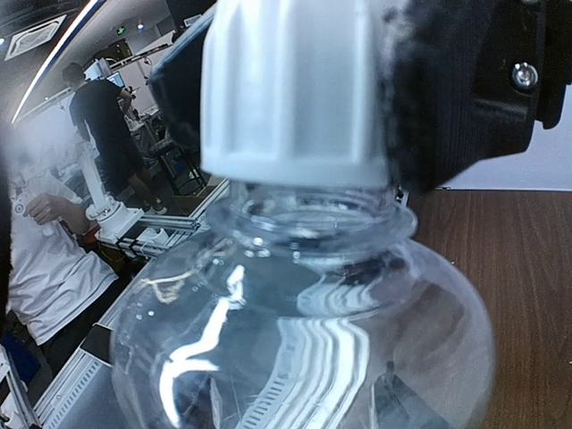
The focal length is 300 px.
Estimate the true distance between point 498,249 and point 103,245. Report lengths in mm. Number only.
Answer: 1068
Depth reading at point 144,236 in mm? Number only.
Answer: 815
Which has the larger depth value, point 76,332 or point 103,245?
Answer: point 103,245
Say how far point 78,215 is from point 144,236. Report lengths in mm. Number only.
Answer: 284
